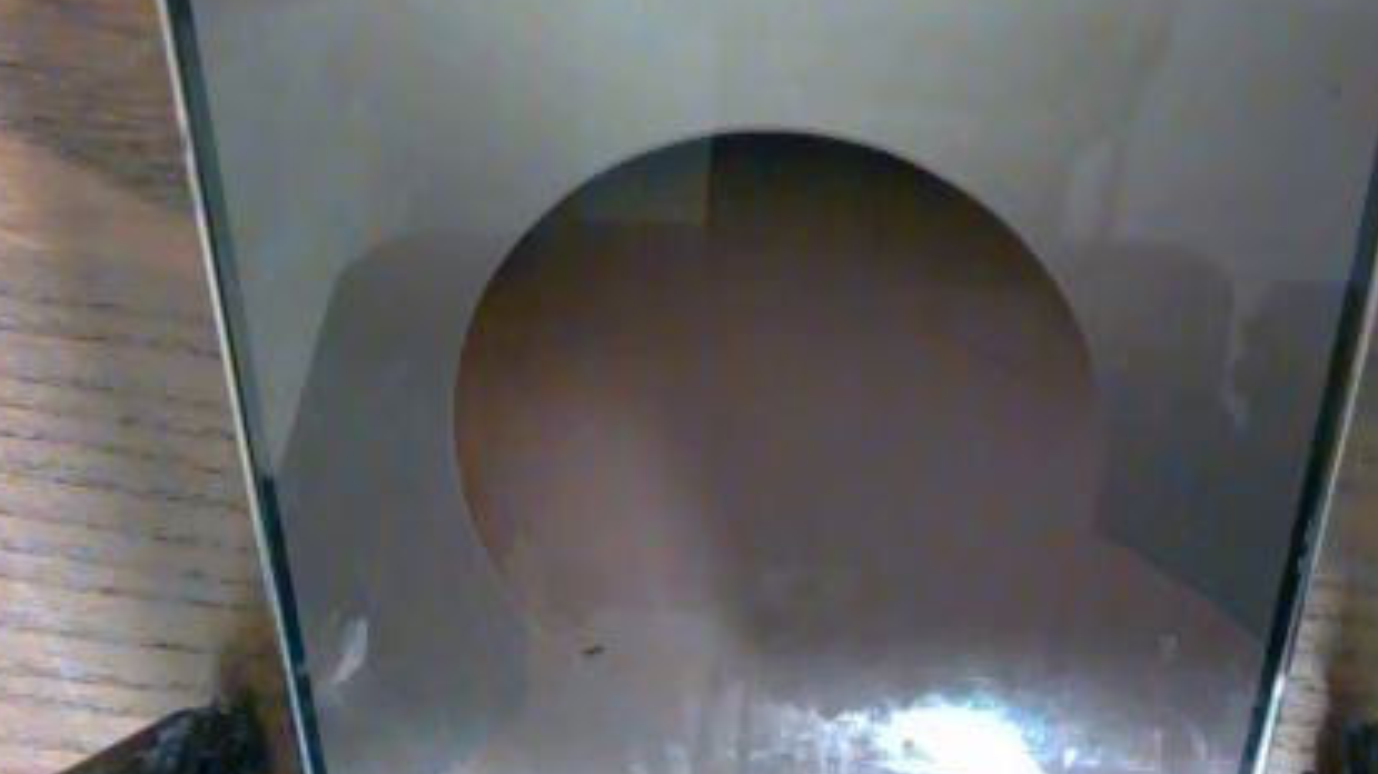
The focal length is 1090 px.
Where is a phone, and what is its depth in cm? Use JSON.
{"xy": [795, 145], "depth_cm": 7.5}
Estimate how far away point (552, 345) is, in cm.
8.0
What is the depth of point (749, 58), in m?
0.072
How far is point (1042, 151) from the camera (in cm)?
7.5
